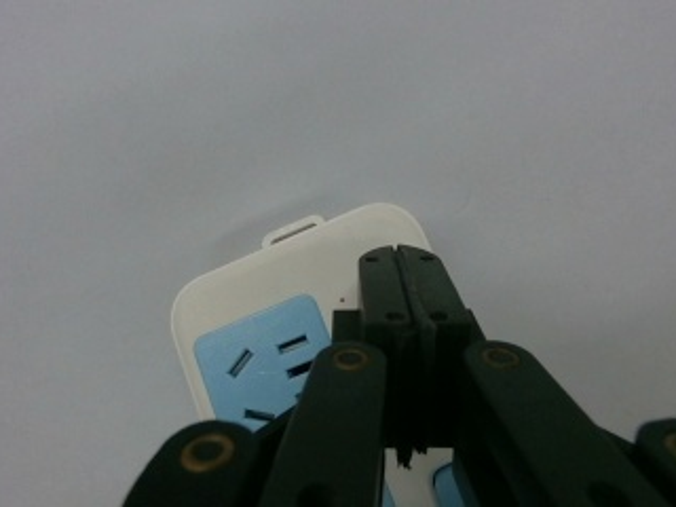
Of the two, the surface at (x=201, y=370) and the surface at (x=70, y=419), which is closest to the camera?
the surface at (x=201, y=370)
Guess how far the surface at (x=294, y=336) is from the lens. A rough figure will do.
11 cm
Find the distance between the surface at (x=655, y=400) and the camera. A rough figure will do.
12 cm
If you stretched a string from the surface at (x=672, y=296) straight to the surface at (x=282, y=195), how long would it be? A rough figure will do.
12 cm
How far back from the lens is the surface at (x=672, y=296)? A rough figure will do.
13 cm
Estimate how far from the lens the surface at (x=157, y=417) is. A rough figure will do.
15 cm
